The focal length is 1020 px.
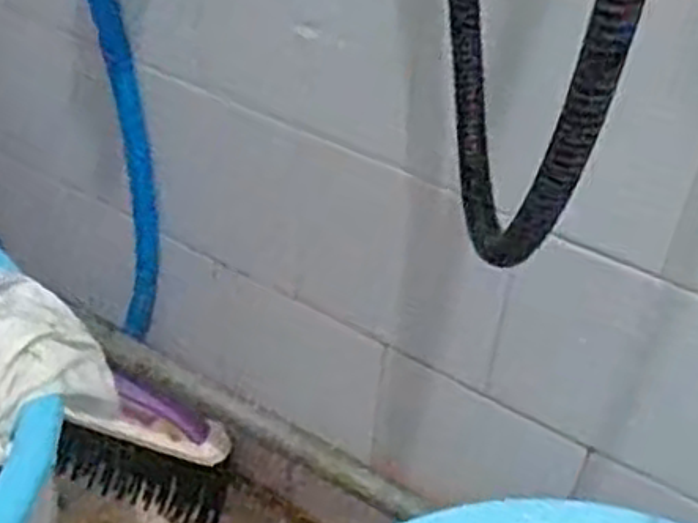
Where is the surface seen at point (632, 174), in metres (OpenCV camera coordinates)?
(0.136, -0.041, 0.516)

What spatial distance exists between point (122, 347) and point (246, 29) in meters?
0.364

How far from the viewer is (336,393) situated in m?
0.775

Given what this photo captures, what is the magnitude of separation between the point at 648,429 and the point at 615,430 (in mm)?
20

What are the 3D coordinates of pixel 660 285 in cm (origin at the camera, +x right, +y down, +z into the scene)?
(16.1, 1.4, 55.3)

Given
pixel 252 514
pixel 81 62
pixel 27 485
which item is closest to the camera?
pixel 27 485

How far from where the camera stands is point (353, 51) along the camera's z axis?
0.579 m

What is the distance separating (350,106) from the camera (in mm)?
603

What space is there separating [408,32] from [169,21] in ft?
0.597

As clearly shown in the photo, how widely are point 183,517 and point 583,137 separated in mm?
668

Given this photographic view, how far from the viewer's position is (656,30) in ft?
1.550

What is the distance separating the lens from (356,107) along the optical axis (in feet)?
1.973

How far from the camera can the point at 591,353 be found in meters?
0.605

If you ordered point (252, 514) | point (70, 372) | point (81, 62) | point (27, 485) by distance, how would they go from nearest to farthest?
point (27, 485) → point (70, 372) → point (81, 62) → point (252, 514)

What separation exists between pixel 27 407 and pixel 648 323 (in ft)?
1.099

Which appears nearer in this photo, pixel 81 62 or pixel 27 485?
pixel 27 485

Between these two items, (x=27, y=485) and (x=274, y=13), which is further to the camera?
(x=274, y=13)

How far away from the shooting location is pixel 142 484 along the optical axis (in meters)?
0.915

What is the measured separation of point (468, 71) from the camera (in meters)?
0.480

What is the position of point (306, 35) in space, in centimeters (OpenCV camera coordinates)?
(-2.5, -12.9, 59.5)

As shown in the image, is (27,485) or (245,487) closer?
(27,485)

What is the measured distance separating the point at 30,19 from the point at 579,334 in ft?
1.548

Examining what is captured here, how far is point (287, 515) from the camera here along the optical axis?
35.75 inches
